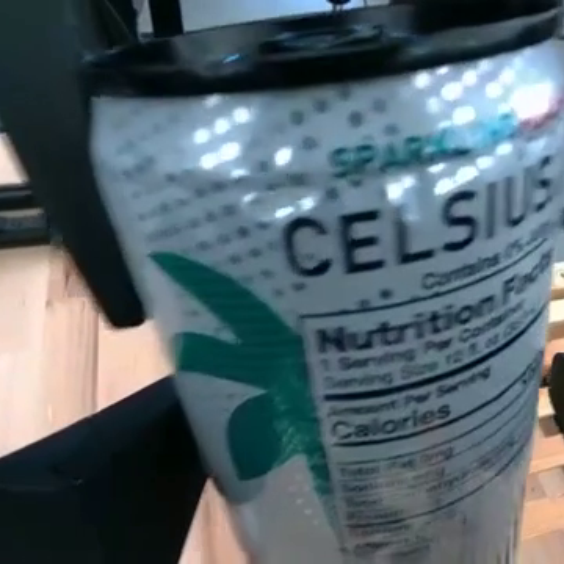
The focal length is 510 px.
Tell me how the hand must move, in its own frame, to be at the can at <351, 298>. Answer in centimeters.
left: 1.0 cm, up: 3.6 cm, back: 4.7 cm
